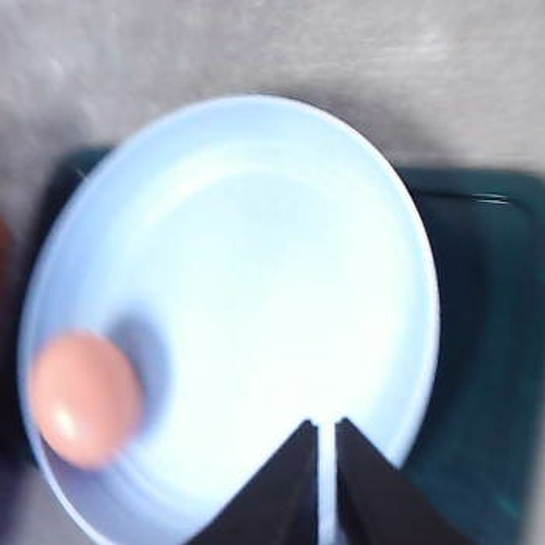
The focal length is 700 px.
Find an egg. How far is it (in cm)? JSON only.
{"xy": [84, 388], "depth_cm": 29.3}
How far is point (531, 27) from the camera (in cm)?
29.3
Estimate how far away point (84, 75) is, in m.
0.391
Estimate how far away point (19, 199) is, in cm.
38.9
